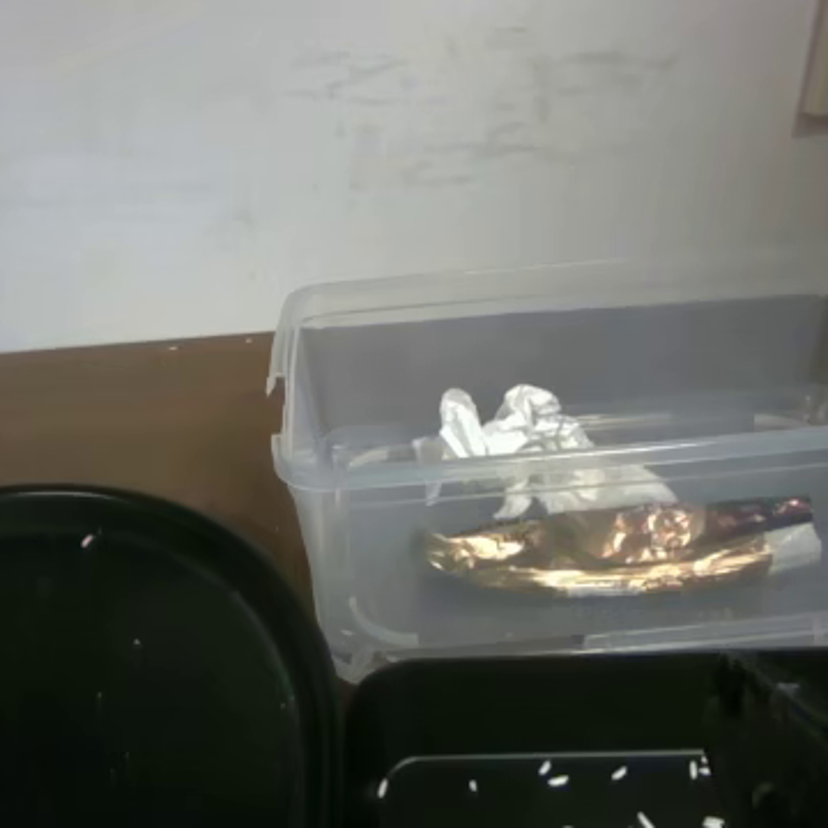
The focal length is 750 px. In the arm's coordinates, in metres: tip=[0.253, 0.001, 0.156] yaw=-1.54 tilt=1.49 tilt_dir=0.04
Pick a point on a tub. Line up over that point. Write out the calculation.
Tub: pixel (624, 346)
Spot straight below the gripper: below the image
Error right in the image ~ 0.148 m
Error up in the image ~ 0.324 m
Image right, in the arm's axes = (cos(yaw), sin(yaw)) = (cos(-1.54), sin(-1.54)) = (0.031, -1.000)
Image up, in the arm's axes = (-sin(yaw), cos(yaw)) = (1.000, 0.031)
Move = error right * image right + error up * image up = 0.148 * (0.031, -1.000) + 0.324 * (1.000, 0.031) = (0.329, -0.138) m
Goal = tip + move = (0.253, 0.001) + (0.329, -0.138) = (0.582, -0.137) m
Distance to move = sqrt(0.329**2 + (-0.138)**2) = 0.357 m
Lined up before the move (within 0.02 m)? 0.357 >= 0.02, so no
